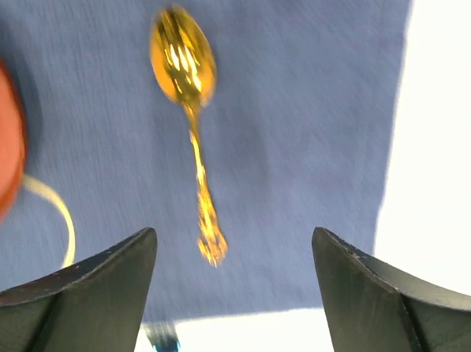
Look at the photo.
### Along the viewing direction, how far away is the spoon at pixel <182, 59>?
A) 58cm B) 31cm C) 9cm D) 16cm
D

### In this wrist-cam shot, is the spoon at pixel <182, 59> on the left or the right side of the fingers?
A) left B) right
A

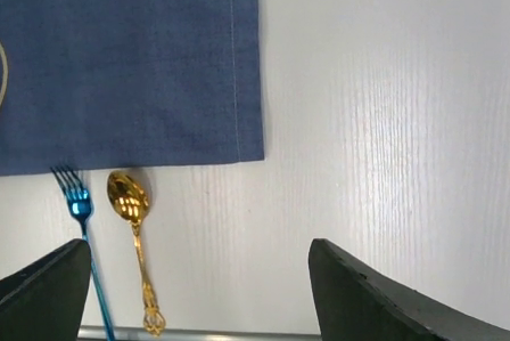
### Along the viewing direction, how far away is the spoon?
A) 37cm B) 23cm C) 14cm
A

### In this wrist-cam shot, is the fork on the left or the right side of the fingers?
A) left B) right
A

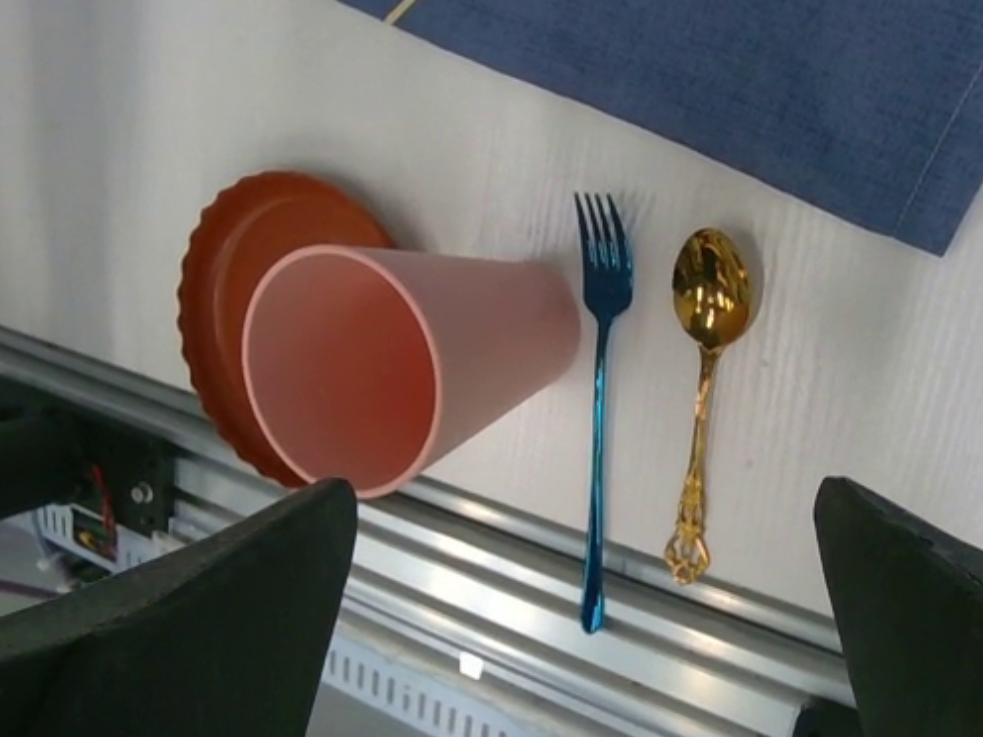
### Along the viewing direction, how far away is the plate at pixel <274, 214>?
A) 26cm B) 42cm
B

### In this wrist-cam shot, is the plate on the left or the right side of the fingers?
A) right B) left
B

